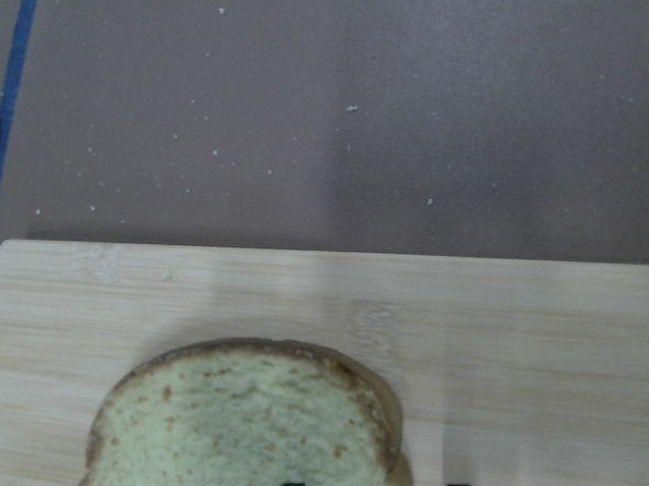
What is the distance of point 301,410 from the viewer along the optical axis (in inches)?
6.01

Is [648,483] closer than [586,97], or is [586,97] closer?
[648,483]

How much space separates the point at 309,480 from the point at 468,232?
10.2cm

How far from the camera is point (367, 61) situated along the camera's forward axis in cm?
21.0

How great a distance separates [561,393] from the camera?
0.16m

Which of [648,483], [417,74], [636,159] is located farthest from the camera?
[417,74]

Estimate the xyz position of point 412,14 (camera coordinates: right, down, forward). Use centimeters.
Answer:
(3.7, -9.6, 20.9)

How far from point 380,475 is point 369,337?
4.4cm

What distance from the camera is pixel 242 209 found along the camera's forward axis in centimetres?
21.0

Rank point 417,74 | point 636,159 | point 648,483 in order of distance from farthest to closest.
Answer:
point 417,74
point 636,159
point 648,483

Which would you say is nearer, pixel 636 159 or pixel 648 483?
pixel 648 483

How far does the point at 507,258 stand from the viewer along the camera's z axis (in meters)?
0.18

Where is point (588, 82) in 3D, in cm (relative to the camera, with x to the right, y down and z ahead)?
(10.0, -6.1, 18.8)

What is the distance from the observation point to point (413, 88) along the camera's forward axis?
20.3 centimetres

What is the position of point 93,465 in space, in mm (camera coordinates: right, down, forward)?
(-75, 72, 164)

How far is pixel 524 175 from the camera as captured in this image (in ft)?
0.61

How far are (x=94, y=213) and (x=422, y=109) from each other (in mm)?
149

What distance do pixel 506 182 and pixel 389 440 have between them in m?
0.10

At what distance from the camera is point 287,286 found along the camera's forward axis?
0.18 metres

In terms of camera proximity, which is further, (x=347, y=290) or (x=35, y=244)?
(x=35, y=244)

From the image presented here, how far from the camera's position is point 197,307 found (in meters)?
0.19

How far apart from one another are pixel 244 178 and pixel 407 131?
70mm
